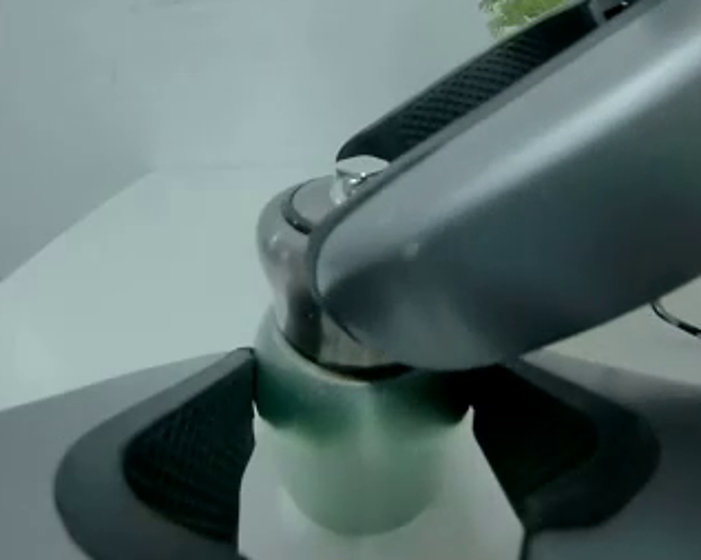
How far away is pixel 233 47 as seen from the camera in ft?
1.334

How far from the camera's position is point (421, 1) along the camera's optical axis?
14.62 inches

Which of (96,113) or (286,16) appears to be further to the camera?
(96,113)

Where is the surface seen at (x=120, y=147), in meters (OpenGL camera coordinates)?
(-0.414, 0.214, -0.493)

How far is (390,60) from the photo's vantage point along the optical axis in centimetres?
42.6

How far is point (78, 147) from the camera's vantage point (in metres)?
0.487

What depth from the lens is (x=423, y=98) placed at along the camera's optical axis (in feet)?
0.299

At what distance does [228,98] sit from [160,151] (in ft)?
0.529

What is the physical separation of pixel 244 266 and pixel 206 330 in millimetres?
82

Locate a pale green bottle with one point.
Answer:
[352, 461]

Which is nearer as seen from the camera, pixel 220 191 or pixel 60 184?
pixel 220 191

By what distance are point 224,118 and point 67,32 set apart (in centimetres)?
34.0

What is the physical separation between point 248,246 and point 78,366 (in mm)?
186

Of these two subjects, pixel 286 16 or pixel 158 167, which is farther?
pixel 158 167

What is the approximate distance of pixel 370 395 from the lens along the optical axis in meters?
0.086

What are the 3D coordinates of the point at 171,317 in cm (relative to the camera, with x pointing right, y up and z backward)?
(-14.0, -3.5, -25.3)

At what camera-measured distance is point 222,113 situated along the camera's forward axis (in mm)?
468

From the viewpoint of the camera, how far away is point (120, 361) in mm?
215
